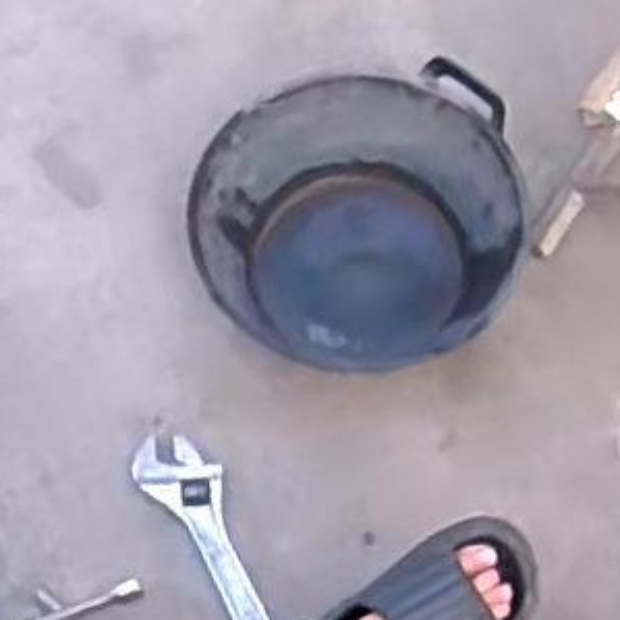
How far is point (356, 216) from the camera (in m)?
1.37
